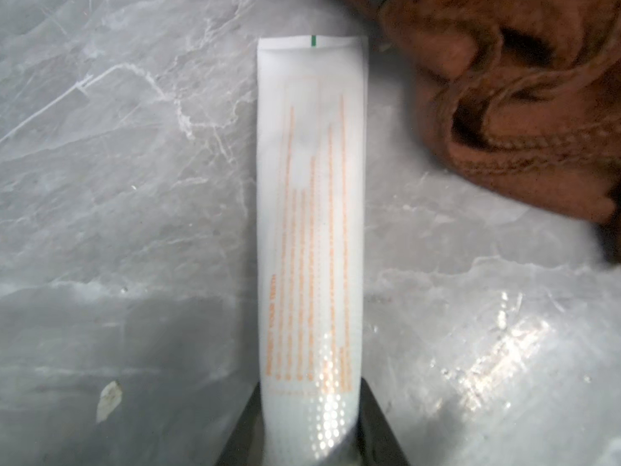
**tell me up or down in the wrist image to point at the brown cloth @ x=573, y=88**
up

**Relative to the gripper, how far over to the left or right is the brown cloth @ x=573, y=88, in centimeters?**
right by 9.2cm

**how far is the brown cloth @ x=573, y=88 in front of gripper along the direction its pointing
I need it in centimeters.**
4.9cm

